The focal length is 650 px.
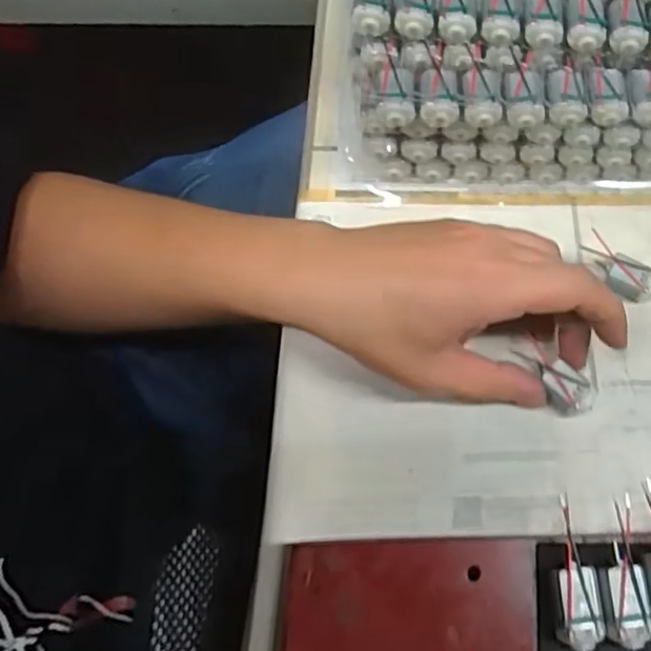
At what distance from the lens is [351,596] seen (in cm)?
29.6

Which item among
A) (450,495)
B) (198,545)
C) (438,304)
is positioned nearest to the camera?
(438,304)

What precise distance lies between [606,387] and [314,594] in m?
0.16

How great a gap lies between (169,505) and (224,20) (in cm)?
33.9

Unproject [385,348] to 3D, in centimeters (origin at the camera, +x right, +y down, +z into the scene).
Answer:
(2.9, 0.8, 29.2)

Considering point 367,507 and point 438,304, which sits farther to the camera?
point 367,507

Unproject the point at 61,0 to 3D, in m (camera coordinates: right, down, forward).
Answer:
(-0.190, -0.242, 0.489)

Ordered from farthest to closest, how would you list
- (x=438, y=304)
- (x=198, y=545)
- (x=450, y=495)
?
(x=198, y=545), (x=450, y=495), (x=438, y=304)

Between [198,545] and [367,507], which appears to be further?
[198,545]

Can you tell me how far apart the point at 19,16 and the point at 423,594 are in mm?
494

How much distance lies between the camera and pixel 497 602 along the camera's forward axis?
11.29 inches

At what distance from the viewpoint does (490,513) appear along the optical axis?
319 millimetres

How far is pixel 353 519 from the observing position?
0.33 m

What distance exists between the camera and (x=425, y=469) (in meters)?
0.33

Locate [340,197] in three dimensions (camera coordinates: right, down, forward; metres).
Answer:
(0.011, -0.076, 0.377)

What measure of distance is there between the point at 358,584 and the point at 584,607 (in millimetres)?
91

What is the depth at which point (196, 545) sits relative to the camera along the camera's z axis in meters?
0.41

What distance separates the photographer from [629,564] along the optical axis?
0.880ft

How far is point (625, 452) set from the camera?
1.040ft

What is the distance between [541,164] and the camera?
1.130 ft

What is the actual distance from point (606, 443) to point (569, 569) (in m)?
0.07

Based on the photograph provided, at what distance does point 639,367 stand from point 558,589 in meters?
0.12
